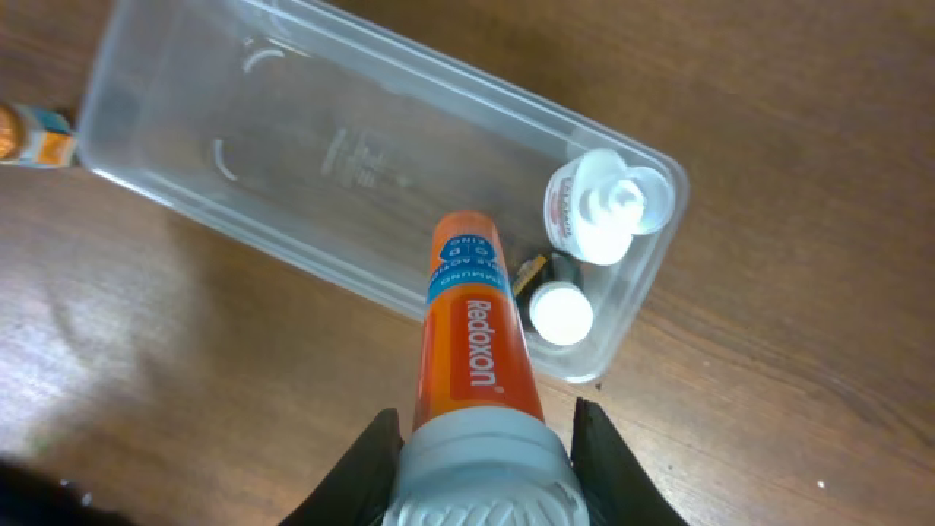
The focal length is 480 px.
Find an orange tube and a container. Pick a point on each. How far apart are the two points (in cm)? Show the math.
Orange tube: at (475, 373), depth ≈ 9.5 cm
Container: at (297, 126), depth ≈ 35.4 cm
Difference in the image plane ≈ 17.7 cm
Depth difference = 35.4 − 9.5 = 25.9 cm
Straight-line distance = √(difference in the image plane² + depth difference²) = √(17.7² + 25.9²) = 31.4 cm
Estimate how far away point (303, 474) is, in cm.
37.9
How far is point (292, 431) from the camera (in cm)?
37.6
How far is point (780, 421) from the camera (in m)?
0.36
